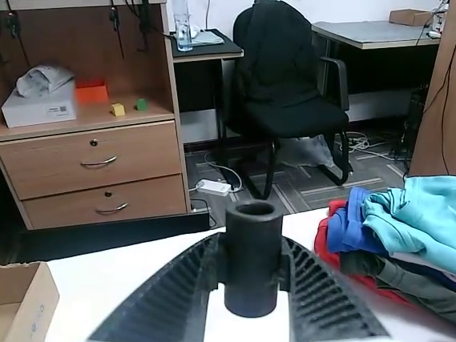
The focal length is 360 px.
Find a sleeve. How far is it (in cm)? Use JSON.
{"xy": [252, 231], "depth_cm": 11.7}
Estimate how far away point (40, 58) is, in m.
1.243
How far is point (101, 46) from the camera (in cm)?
128.1
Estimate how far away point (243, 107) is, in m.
1.869
